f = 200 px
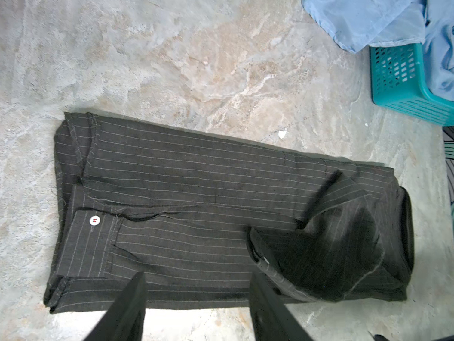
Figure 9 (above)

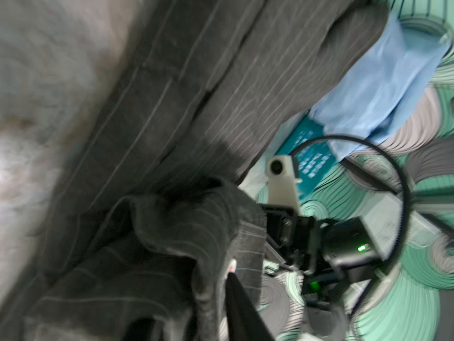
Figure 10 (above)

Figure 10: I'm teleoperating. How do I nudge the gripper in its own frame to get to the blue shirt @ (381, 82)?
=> Along the gripper's own axes, the blue shirt @ (381, 82) is offset from the fingertips by 11 inches right, 2 inches up and 10 inches forward.
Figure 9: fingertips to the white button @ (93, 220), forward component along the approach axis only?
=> Moving straight along its axis, the tool tip reaches the level of the white button @ (93, 220) after 6 inches.
